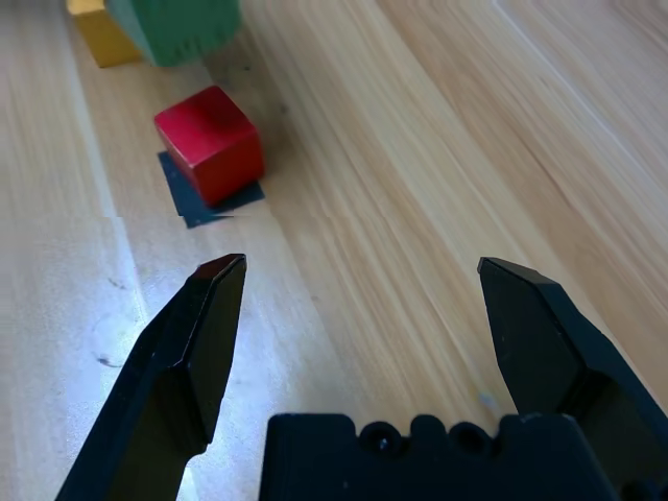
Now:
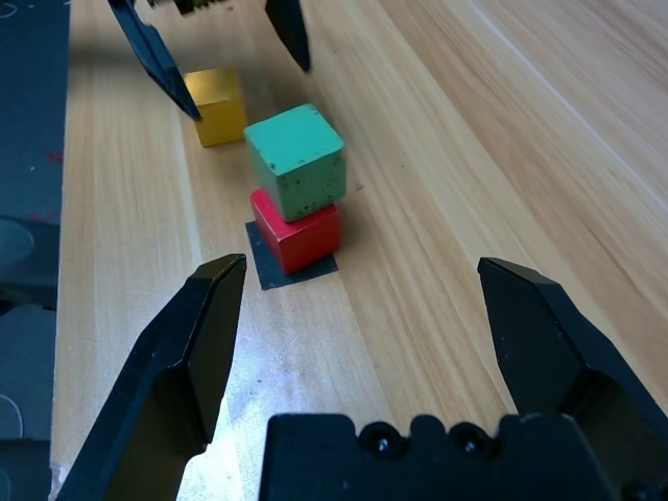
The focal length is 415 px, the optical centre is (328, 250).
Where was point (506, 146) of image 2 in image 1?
[439, 56]
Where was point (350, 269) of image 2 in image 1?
[277, 196]
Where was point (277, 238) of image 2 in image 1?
[189, 164]
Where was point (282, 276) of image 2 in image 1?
[204, 208]
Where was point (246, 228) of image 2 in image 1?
[159, 158]
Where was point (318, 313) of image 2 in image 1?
[247, 246]
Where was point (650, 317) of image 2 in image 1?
[576, 224]
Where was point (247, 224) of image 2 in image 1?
[160, 154]
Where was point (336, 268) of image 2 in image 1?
[262, 196]
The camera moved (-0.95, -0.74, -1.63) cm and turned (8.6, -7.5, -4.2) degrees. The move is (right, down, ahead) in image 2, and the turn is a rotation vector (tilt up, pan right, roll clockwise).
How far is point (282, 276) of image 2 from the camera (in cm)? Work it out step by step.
Same point in image 1: (204, 208)
Lens distortion: small
With the camera's turn undone = (204, 208) rotated by (-8.6, 7.5, 4.2) degrees = (263, 264)
Parallax in x = 263 - 282 = -19 px
Pixels from centre = 263 - 328 = -65 px
Depth = (focal length * move right - pixels from centre * move ahead) / parallax = (415 * (-0.95) - (-65) * (-1.63)) / (-19) = (-394.25 - 105.95) / (-19) = -500.2 / (-19) = 26.3 cm
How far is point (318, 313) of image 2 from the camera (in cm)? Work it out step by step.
Same point in image 1: (247, 246)
Lens distortion: small
With the camera's turn undone = (247, 246) rotated by (-8.6, 7.5, 4.2) degrees = (300, 304)
Parallax in x = 300 - 318 = -18 px
Pixels from centre = 300 - 328 = -28 px
Depth = (focal length * move right - pixels from centre * move ahead) / parallax = (415 * (-0.95) - (-28) * (-1.63)) / (-18) = (-394.25 - 45.64) / (-18) = -439.89 / (-18) = 24.4 cm
